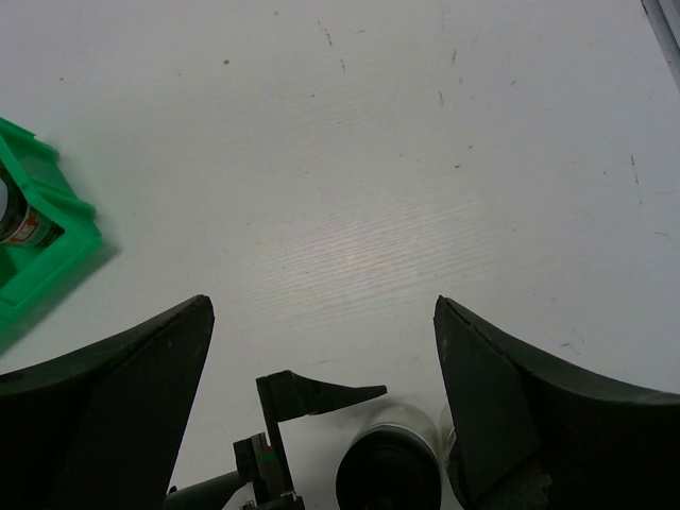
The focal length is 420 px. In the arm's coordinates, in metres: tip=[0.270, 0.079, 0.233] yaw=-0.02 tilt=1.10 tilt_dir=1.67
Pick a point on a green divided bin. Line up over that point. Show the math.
Green divided bin: pixel (29, 270)
Going straight down, the gripper lands at: (389, 330)
Offset right in the picture ≈ -0.337 m
Offset up in the picture ≈ 0.052 m
Picture right, in the arm's axes = (cos(yaw), sin(yaw)) = (cos(-0.02), sin(-0.02)) = (1.000, -0.020)
Picture up, in the arm's axes = (-sin(yaw), cos(yaw)) = (0.020, 1.000)
Move = offset right × picture right + offset up × picture up = -0.337 × (1.000, -0.020) + 0.052 × (0.020, 1.000) = (-0.336, 0.059) m
Target = tip + move = (0.270, 0.079) + (-0.336, 0.059) = (-0.066, 0.138) m
Distance to move = √((-0.336)² + 0.059²) = 0.341 m
Lined up already (within 0.02 m)? 0.341 ≥ 0.02, so no
